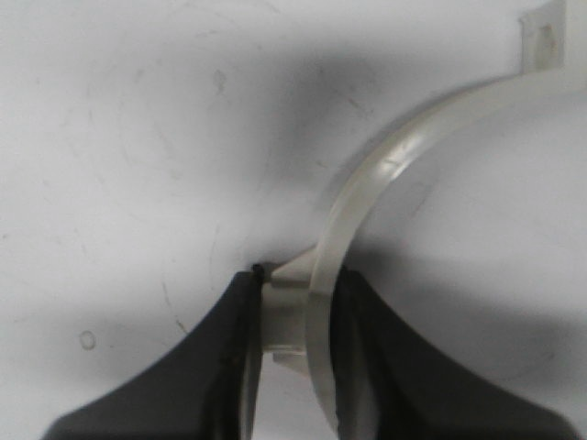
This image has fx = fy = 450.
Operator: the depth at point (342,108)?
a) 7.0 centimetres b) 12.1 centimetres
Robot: b
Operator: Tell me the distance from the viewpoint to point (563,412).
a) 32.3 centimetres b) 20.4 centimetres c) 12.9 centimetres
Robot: c
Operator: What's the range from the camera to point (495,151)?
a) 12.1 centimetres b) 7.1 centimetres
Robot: a
